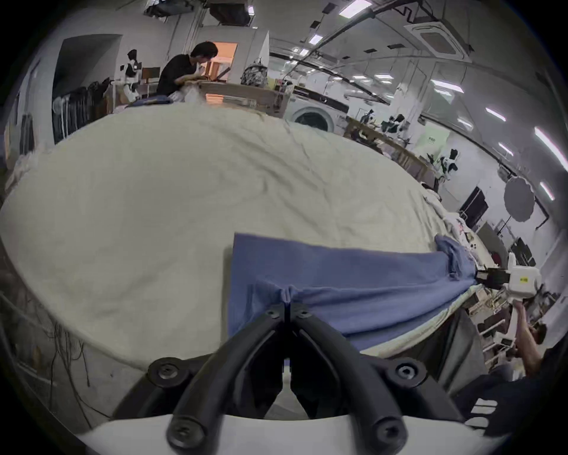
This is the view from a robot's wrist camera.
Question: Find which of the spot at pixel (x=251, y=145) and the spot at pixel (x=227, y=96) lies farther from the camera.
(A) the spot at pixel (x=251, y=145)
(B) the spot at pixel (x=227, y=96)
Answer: (B)

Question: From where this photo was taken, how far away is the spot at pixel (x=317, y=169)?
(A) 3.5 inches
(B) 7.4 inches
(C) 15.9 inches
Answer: (C)

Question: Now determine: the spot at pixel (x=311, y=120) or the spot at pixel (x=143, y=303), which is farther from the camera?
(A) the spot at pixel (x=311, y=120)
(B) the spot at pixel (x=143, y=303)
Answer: (A)

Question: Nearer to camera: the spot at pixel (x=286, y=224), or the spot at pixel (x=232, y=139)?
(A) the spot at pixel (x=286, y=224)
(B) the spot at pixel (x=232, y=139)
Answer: (A)

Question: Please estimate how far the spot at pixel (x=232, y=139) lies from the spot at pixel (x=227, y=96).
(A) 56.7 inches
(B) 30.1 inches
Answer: (A)

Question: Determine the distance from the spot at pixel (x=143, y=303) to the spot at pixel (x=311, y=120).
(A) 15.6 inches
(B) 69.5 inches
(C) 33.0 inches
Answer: (B)

